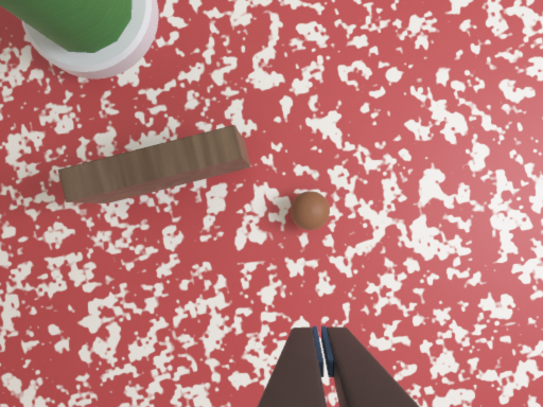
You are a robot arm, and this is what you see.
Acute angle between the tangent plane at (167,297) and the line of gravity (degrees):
90
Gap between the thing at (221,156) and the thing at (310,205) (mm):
37
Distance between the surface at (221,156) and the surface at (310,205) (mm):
70
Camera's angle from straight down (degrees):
2
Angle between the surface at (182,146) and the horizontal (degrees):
0
